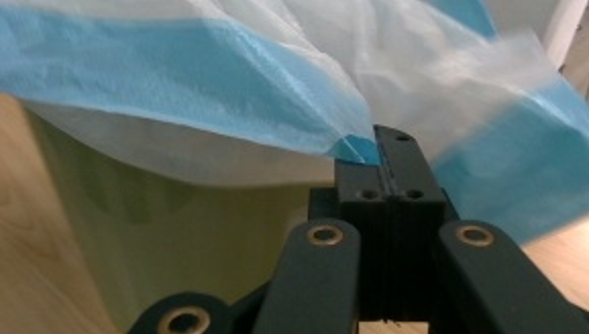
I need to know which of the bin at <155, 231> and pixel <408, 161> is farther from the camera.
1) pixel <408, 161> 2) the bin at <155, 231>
2
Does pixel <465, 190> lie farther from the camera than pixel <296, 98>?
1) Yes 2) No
1
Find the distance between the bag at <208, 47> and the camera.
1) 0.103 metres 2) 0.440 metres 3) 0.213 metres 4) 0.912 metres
1
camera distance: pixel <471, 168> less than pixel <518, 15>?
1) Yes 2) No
1
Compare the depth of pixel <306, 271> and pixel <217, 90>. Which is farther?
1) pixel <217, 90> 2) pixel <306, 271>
1
